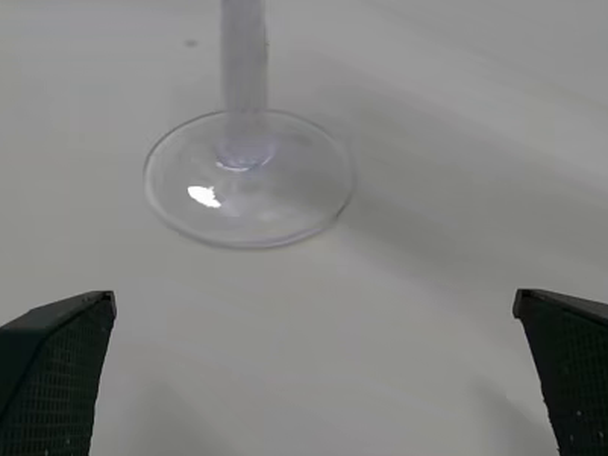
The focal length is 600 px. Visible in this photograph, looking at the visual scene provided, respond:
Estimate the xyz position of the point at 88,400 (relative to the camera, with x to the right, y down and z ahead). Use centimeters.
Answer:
(-3.3, 2.6, 8.7)

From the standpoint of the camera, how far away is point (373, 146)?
0.224 m

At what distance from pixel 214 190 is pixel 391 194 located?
60 mm

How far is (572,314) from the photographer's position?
88 millimetres

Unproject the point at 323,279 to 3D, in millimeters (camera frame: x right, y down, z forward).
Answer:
(5, 16, 179)

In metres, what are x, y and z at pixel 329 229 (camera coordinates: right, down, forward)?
(0.008, 0.001, 0.195)

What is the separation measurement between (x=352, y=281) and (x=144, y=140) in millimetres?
95

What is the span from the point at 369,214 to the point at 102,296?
0.388 ft

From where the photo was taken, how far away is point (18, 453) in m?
0.061

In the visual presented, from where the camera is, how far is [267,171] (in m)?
0.211

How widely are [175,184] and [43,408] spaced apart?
14.1 cm

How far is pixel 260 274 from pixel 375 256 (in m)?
0.036

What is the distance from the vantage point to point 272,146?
220mm

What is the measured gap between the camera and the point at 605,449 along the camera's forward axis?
3.18 inches

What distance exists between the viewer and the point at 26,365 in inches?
2.58

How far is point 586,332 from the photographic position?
8.4cm

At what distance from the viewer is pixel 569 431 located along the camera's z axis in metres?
0.089
